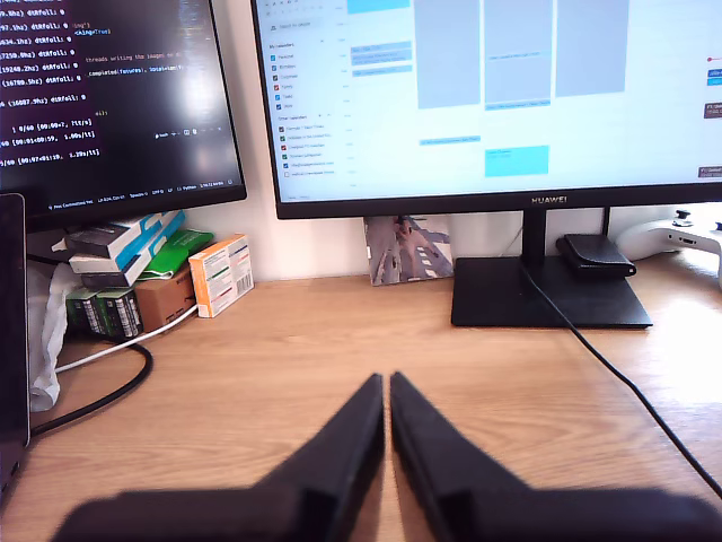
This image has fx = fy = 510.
Query: Which is more close to camera, the spot at pixel [20, 24] or the spot at pixel [137, 280]?
Result: the spot at pixel [20, 24]
Query: Which is at a greater distance from the camera, the spot at pixel [132, 31] or the spot at pixel [203, 280]?
Result: the spot at pixel [203, 280]
Query: What distance is the spot at pixel [621, 181] from the camera at?
Result: 46.2 centimetres
Query: Please compute the straight-line distance between the spot at pixel [137, 280] and the black stand seen at [551, 306].
Result: 44.2 centimetres
Query: what is distance of the black stand seen at [551, 306] to the camera
Result: 51.5 centimetres
Query: Do you think the spot at pixel [646, 116] or the spot at pixel [578, 291] is closer to the camera?
Result: the spot at pixel [646, 116]
